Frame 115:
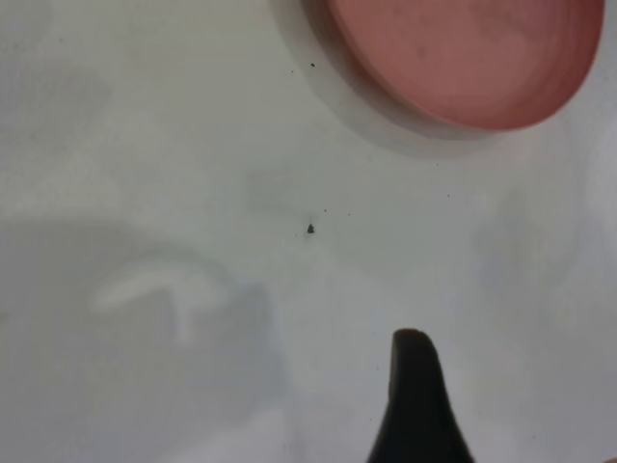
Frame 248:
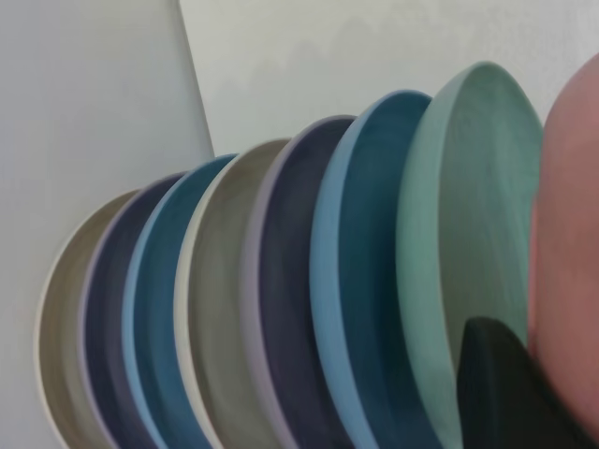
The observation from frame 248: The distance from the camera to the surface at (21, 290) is 35.4 centimeters.
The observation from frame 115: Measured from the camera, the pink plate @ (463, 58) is 34.4 centimeters away.
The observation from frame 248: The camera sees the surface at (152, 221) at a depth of 28.6 centimeters.
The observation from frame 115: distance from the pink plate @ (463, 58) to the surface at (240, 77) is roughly 13.6 centimeters
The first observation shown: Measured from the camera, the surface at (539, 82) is 36.1 centimeters away.
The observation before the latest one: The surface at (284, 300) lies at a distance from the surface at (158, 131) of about 10.0 centimeters.
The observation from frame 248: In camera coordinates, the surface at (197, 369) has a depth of 24.3 centimeters.
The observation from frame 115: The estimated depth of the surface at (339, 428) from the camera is 30.5 centimeters.
